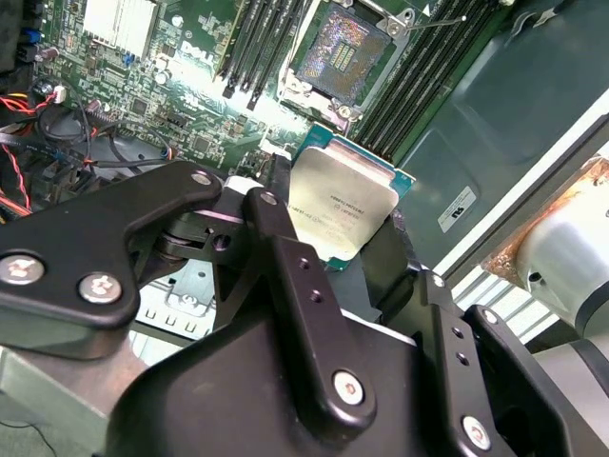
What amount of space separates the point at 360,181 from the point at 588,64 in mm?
141

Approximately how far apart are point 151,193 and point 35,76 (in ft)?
0.99

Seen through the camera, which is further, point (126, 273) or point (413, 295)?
point (413, 295)

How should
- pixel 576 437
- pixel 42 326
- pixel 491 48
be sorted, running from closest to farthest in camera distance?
pixel 42 326
pixel 576 437
pixel 491 48

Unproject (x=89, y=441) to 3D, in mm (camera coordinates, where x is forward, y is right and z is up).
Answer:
(60, -35, -35)

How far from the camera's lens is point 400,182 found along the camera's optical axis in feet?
0.50

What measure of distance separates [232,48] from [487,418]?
0.949ft

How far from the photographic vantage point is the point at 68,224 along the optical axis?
2.80 inches

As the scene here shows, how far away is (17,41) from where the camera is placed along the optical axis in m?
0.27

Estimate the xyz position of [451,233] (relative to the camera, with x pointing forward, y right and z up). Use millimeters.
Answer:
(230, 91, -5)

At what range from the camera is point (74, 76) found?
0.993 ft

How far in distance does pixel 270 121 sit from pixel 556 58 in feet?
0.67

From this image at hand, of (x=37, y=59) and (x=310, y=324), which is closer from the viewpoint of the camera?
(x=310, y=324)

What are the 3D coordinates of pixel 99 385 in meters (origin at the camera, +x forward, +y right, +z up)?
(0.061, -0.034, -0.026)

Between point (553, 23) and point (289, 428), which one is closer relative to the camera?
point (289, 428)

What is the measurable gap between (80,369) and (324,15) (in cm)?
27.9

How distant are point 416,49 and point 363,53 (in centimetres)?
4.0

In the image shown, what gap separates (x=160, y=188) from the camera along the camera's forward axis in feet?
0.30

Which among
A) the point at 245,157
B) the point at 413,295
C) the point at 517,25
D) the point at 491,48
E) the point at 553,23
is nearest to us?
the point at 413,295

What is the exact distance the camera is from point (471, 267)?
0.691 ft

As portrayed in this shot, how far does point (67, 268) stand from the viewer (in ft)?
0.21

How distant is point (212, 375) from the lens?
0.06 meters

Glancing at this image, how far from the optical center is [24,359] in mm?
59
